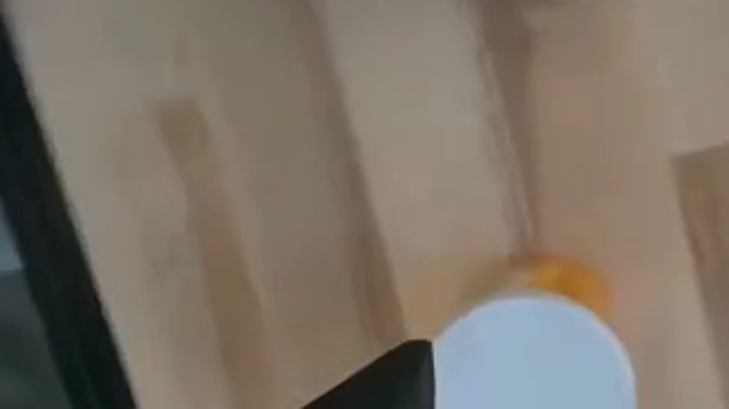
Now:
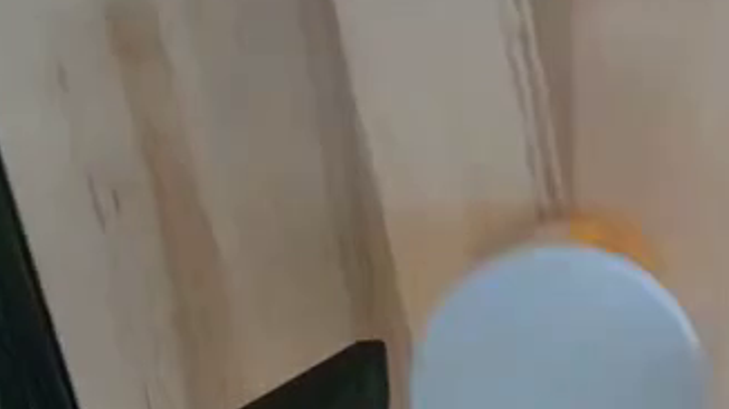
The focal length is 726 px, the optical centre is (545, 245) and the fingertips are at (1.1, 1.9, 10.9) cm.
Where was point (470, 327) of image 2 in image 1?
[465, 350]
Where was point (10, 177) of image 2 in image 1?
[84, 247]
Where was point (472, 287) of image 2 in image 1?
[465, 319]
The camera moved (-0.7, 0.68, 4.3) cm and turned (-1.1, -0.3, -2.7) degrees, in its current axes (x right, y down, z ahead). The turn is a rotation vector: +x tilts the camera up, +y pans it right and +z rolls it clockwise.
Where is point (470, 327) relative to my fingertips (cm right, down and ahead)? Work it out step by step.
In image 1: (465, 350)
Lens distortion: small
Without the rotation = (465, 350) rotated by (1.1, 0.3, 2.7) degrees = (465, 332)
Disparity in x = 465 - 470 = -5 px, too small to triangulate
Depth ≈ 10.2 cm
Right of the camera = (x - centre x) × depth / focal length = (470 - 545) × 10.2 / 726 = -1.1 cm
Down from the camera = (y - centre y) × depth / focal length = (327 - 245) × 10.2 / 726 = 1.2 cm
From the fingertips = (right, down, depth) - fingertips = (-1.1, 1.2, 10.2) - (1.1, 1.9, 10.9) = (-2.2, -0.7, -0.7) cm
Between the fingers? maybe
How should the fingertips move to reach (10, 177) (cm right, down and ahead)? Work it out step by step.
In image 1: (84, 247)
Lens distortion: small
Without the rotation = (84, 247) rotated by (1.1, 0.3, 2.7) degrees = (90, 212)
Disparity in x = 90 - 10 = 80 px
Pixels from centre = 90 - 545 = -455 px
Depth = (focal length × move right - pixels from centre × move ahead) / disparity = (726 × (-0.7) - (-455) × 4.3) / 80 = (-508.2 - (-1956.5)) / 80 = 1448.3 / 80 = 18.1 cm
Right of the camera ≈ -13.5 cm
Down from the camera ≈ -1.7 cm
From the fingertips = (right, down, depth) - fingertips = (-13.5, -1.7, 18.1) - (1.1, 1.9, 10.9) = (-14.6, -3.6, 7.2) cm
Between the fingers? no
